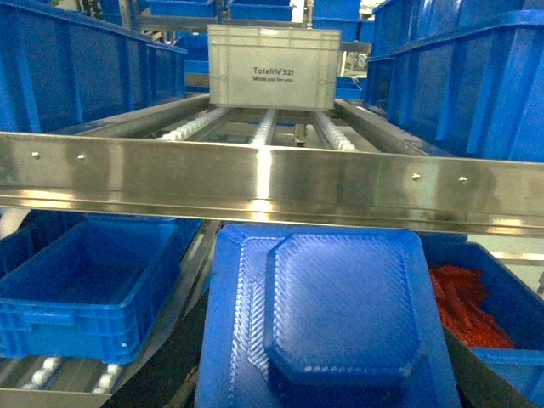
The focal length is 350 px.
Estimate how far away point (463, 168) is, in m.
0.407
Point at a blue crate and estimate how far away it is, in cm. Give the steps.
Location: (342, 331)
Opposite edges: (206, 316), (438, 316)
Size in pixels = 438 - 206 = 232 px
Physical size ≈ 4.3 cm
Depth = focal length * physical size / size in pixels = 350 * 4.3 / 232 = 6.5 cm
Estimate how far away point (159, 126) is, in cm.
71.7
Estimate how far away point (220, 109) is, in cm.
99.2
